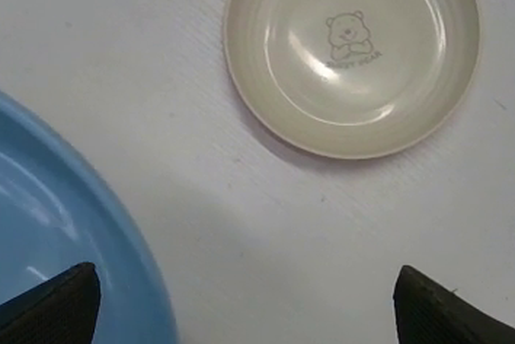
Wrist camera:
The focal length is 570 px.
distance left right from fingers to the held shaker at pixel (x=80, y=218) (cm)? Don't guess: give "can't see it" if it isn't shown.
can't see it
